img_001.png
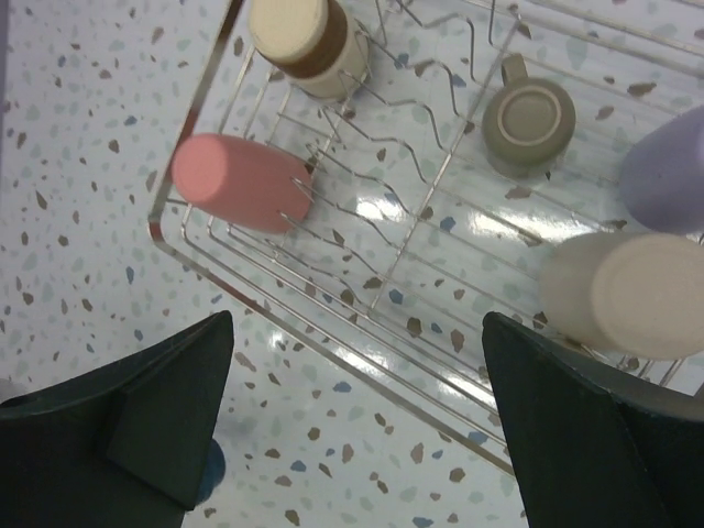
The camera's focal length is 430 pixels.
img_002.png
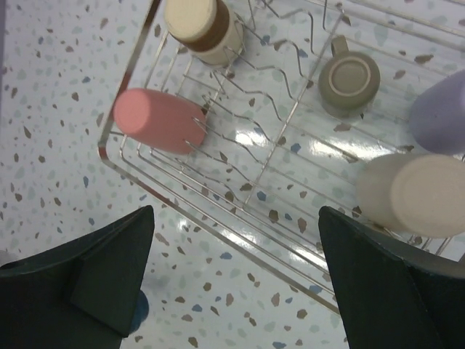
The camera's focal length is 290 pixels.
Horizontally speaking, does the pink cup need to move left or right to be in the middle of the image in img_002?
right
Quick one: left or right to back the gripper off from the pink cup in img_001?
right
